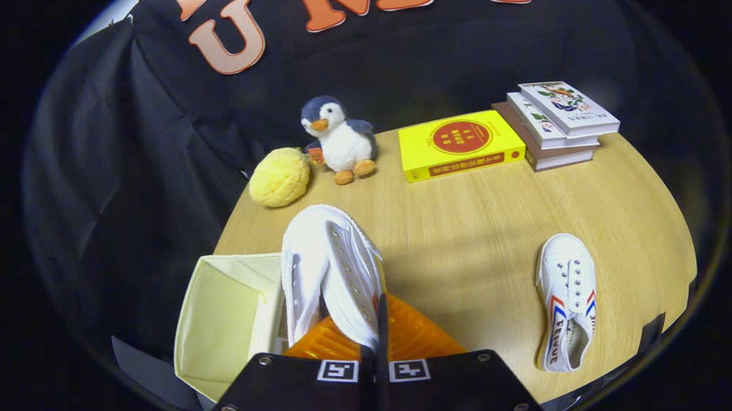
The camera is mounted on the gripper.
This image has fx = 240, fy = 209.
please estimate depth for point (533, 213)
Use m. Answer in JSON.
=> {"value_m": 0.353}
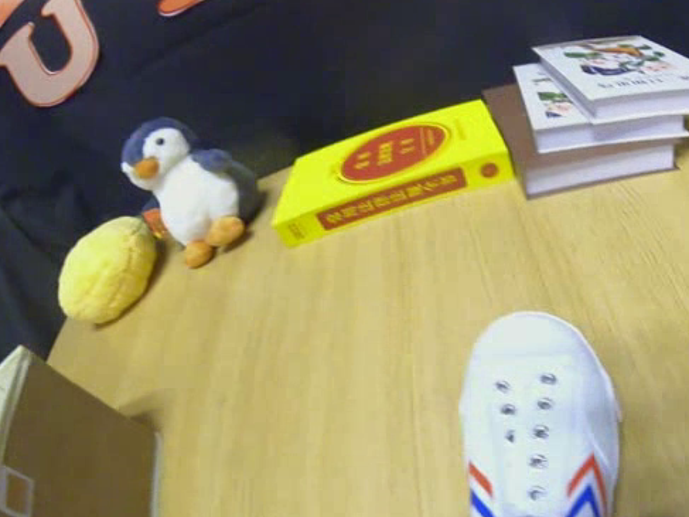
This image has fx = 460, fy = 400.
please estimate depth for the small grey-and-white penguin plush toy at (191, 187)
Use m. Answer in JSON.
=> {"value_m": 0.587}
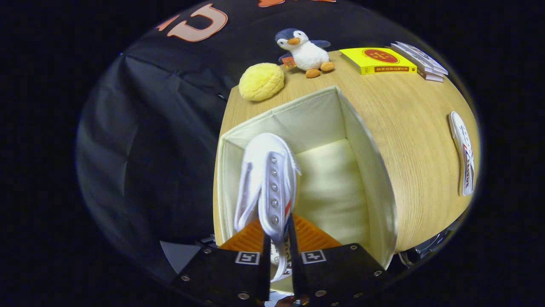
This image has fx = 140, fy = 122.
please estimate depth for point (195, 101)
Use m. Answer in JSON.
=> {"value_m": 0.729}
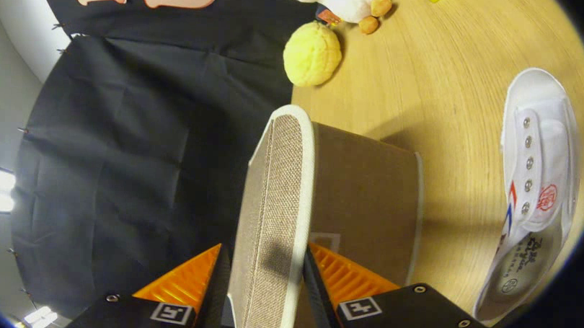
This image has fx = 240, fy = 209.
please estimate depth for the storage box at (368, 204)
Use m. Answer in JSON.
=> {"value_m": 0.218}
